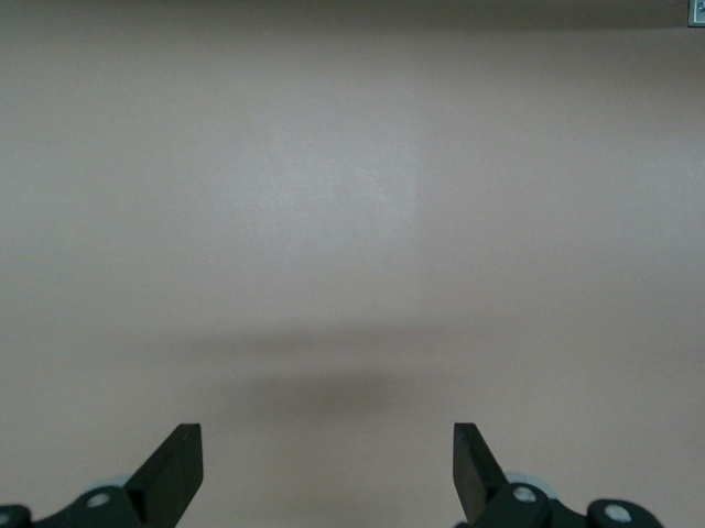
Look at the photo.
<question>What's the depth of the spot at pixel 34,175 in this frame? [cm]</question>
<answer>53.4</answer>
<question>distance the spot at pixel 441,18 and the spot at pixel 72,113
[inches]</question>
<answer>19.4</answer>
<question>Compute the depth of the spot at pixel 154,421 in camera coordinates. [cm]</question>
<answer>55.8</answer>
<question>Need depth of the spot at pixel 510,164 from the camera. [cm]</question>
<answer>58.2</answer>
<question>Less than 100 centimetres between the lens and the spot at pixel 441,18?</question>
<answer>yes</answer>
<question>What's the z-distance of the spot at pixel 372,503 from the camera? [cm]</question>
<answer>58.5</answer>
